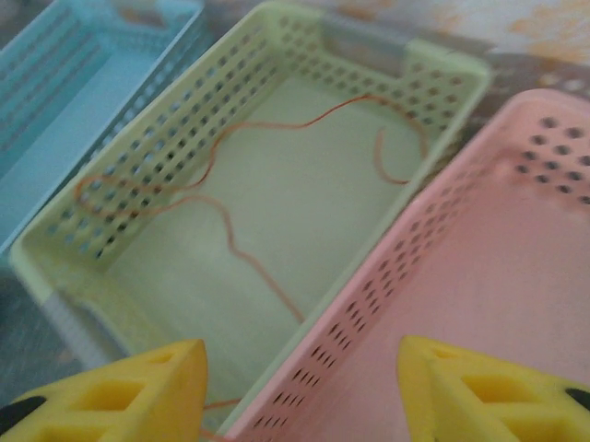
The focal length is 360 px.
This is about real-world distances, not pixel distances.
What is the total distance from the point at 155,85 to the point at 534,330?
1.126 ft

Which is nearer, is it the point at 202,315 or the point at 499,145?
the point at 499,145

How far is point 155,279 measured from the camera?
30.5 cm

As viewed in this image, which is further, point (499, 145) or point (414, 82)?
point (414, 82)

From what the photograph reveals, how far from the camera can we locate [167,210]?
0.34 m

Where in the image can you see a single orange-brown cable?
[240,254]

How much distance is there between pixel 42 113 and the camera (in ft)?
1.39

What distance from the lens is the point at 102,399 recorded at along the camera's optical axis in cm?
7.2

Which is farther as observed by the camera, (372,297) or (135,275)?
(135,275)

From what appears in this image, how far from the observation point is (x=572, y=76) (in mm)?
228

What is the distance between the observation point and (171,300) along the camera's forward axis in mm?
293

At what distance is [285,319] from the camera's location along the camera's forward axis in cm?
26.5

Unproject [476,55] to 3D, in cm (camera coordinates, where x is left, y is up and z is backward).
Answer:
(-12.7, 11.7, -25.6)

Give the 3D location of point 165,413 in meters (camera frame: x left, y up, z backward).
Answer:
(0.026, -0.038, -0.068)

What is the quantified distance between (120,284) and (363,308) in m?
0.22

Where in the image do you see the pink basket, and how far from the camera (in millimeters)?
[516, 120], 227 millimeters

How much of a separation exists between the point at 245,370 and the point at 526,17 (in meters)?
0.29

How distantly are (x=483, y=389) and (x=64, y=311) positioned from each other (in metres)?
0.23

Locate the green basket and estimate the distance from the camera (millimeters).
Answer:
(433, 63), 246 millimeters

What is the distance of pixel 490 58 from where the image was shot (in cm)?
25.2
